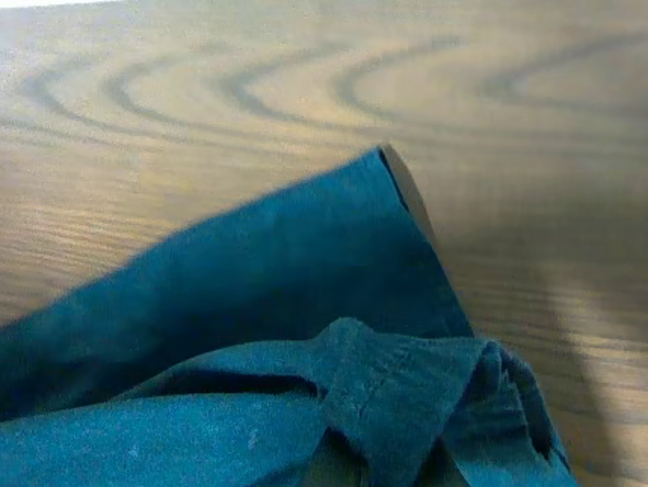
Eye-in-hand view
the spot at pixel (x=620, y=460) or the spot at pixel (x=336, y=230) in front:
spot at pixel (x=620, y=460)
the spot at pixel (x=177, y=170) or the spot at pixel (x=132, y=339) in front:
spot at pixel (x=132, y=339)
the spot at pixel (x=523, y=198) or the spot at pixel (x=268, y=210) in front:
spot at pixel (x=523, y=198)
the spot at pixel (x=295, y=145) depth estimate (meters):
0.350
distance the spot at pixel (x=268, y=210) to the spot at pixel (x=336, y=230) (meters):
0.052
point-to-point distance the spot at pixel (x=132, y=339)–the spot at pixel (x=295, y=145) (meters):
0.167
